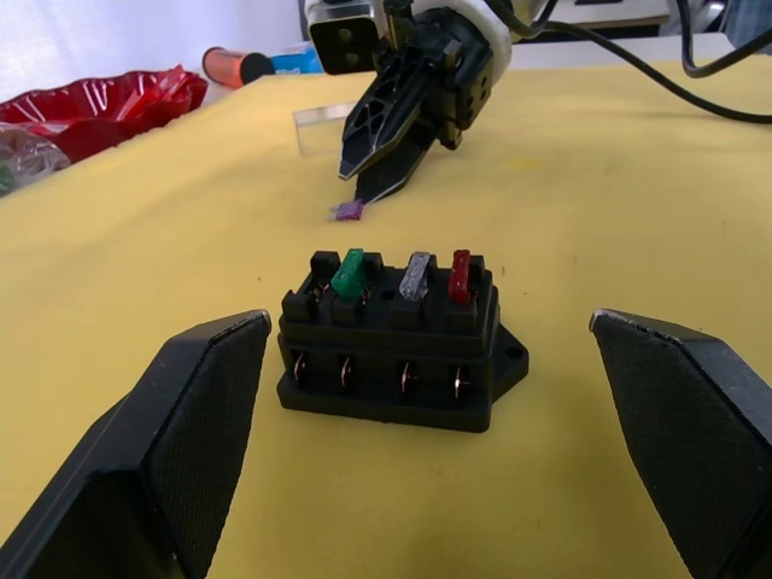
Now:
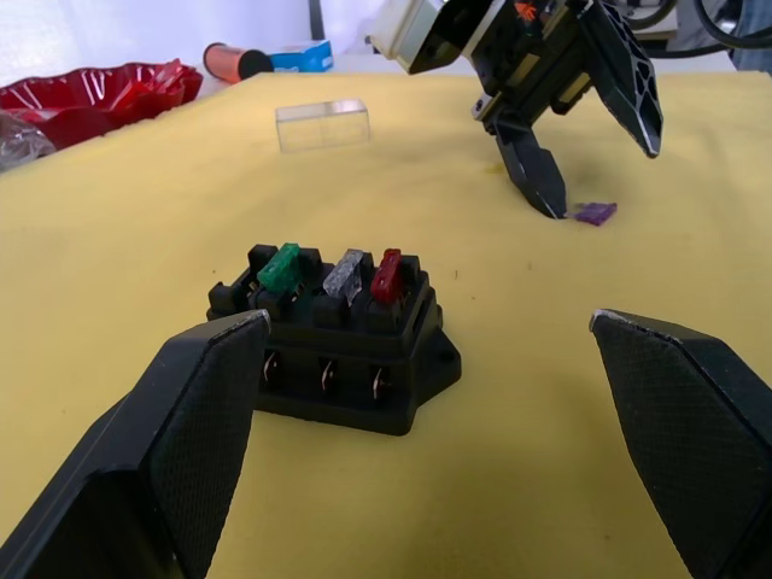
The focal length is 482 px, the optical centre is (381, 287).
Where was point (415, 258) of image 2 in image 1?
[481, 258]
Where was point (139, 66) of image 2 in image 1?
[140, 75]
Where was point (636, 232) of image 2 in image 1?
[673, 221]
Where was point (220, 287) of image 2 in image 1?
[291, 295]
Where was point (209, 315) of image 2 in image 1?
[280, 322]
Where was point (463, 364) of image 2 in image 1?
[530, 360]
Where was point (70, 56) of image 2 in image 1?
[67, 66]
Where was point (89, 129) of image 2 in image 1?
[101, 141]
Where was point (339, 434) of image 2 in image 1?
[421, 434]
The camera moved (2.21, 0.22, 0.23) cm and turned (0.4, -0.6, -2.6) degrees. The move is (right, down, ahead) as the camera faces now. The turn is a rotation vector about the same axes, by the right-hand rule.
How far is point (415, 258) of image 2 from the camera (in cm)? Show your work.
Match in image 1: (481, 258)
Lens distortion: small
With the camera's turn undone = (481, 258) rotated by (-0.4, 0.6, 2.6) degrees = (487, 266)
Shift in x = 487 - 415 = 72 px
Pixels from centre = 487 - 381 = 106 px
Depth = (focal length * move right - pixels from centre * move ahead) / shift = (482 * 2.21 - 106 * 0.23) / 72 = (1065.22 - 24.38) / 72 = 1040.84 / 72 = 14.5 cm
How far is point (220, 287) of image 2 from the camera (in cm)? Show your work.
Match in image 1: (291, 295)
Lens distortion: small
With the camera's turn undone = (291, 295) rotated by (-0.4, 0.6, 2.6) degrees = (296, 294)
Shift in x = 296 - 220 = 76 px
Pixels from centre = 296 - 381 = -85 px
Depth = (focal length * move right - pixels from centre * move ahead) / shift = (482 * 2.21 - (-85) * 0.23) / 76 = (1065.22 - (-19.55)) / 76 = 1084.77 / 76 = 14.3 cm
